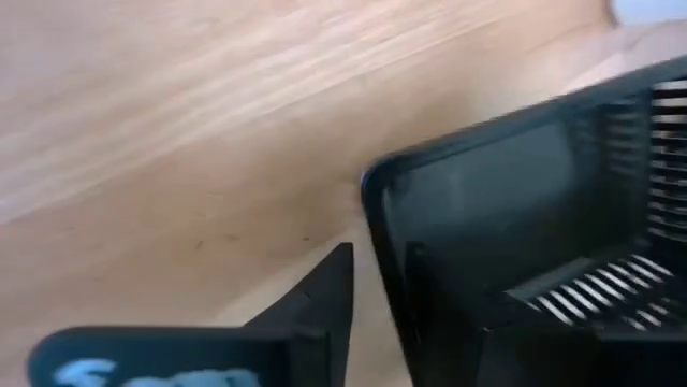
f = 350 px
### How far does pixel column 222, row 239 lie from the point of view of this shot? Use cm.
About 10.5cm.

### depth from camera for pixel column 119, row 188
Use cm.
About 8.9cm.

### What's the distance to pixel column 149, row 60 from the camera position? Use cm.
8.9cm from the camera.

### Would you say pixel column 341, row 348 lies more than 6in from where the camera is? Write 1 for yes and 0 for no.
0

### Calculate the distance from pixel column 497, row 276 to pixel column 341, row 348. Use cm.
That's roughly 9.5cm.

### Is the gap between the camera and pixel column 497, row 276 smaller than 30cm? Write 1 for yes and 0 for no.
1

